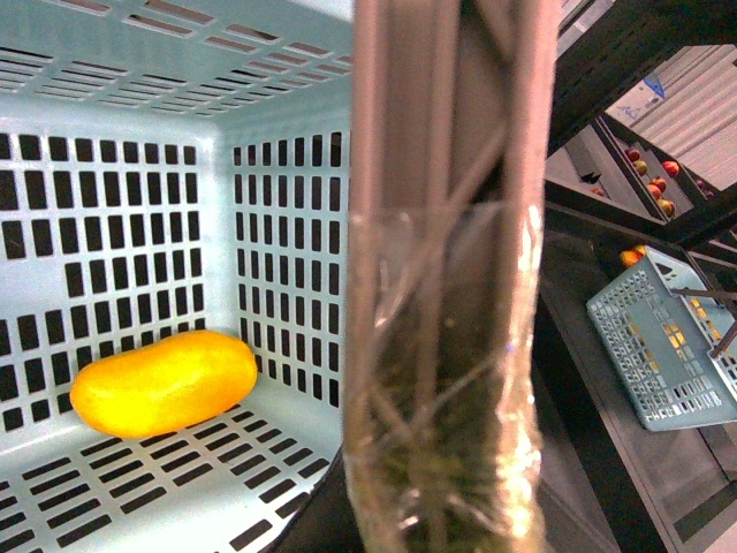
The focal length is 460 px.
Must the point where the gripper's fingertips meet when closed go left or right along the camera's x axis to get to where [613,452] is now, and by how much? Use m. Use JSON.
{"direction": "right", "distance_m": 0.391}

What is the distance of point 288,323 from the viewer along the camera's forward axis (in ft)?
1.034

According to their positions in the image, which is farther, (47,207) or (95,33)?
(47,207)

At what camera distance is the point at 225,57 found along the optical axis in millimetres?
186

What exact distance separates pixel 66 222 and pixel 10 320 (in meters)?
0.063

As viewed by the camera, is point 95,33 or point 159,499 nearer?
point 95,33

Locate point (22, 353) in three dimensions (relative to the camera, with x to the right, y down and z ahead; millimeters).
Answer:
(-203, 41, 267)

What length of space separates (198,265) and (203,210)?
4.0cm

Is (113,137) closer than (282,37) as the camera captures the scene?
No

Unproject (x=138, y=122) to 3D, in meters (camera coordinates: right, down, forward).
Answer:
(-0.143, -0.099, 0.283)

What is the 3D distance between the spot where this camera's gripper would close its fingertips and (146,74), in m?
0.187

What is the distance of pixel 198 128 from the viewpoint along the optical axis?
1.021 feet

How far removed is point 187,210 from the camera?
0.322 metres

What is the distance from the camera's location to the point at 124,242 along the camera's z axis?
11.61 inches

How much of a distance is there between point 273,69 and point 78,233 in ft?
0.528

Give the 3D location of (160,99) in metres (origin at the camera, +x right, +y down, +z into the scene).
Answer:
(-0.118, -0.104, 0.260)

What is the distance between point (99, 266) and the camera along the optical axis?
0.942 ft

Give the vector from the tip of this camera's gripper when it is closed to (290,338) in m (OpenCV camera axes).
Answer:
(-0.064, 0.020, 0.214)

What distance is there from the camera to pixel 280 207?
299 mm

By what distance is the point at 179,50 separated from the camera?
17.3 cm

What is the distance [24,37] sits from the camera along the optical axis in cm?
15.3

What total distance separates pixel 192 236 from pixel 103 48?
0.172 meters

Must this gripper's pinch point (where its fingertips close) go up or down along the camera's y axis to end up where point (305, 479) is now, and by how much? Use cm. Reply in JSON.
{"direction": "down", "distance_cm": 9.4}

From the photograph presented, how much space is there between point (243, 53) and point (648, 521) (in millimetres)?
821

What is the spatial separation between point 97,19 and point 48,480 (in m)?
0.242
